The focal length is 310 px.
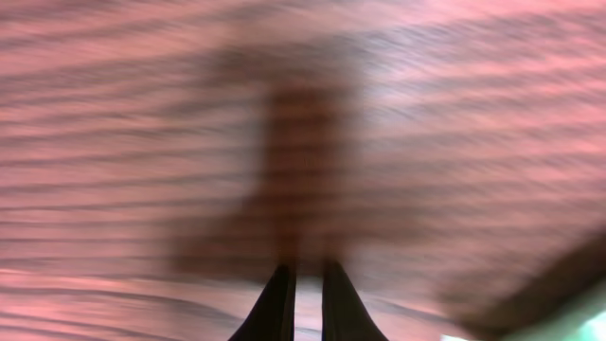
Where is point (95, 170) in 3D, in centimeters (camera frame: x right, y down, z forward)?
(-6.5, 0.0, 9.5)

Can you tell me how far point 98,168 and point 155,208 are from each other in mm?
21

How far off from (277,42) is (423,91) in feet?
0.14

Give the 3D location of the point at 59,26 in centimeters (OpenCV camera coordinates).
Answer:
(-7.0, -4.1, 8.7)

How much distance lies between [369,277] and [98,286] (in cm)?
9.0

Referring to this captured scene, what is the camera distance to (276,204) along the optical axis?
9.5 centimetres

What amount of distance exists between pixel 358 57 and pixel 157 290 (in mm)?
97

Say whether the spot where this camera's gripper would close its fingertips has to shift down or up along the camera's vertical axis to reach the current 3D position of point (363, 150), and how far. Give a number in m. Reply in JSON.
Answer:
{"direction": "up", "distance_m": 0.040}

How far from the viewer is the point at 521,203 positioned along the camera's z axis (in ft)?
0.30

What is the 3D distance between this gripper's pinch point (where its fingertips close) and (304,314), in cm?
1.5

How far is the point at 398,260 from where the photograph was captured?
0.10 meters

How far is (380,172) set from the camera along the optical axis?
92 mm

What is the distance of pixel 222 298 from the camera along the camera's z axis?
10.1 centimetres

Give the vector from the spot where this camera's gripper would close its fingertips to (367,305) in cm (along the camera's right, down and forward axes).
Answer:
(2.2, 1.0, 0.5)

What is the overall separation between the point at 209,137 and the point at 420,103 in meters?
0.06

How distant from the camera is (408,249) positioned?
9.6 centimetres

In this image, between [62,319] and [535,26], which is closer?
[535,26]

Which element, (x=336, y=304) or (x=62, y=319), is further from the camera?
(x=62, y=319)

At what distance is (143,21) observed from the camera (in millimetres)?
86

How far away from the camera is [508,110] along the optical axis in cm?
8.7

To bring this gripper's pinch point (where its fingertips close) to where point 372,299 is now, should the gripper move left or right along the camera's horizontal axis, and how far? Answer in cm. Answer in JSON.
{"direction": "right", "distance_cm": 2.3}

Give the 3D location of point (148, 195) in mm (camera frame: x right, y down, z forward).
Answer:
(-49, 8, 95)

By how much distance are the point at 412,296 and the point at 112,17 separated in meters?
0.12

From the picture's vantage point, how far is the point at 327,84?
0.287 ft
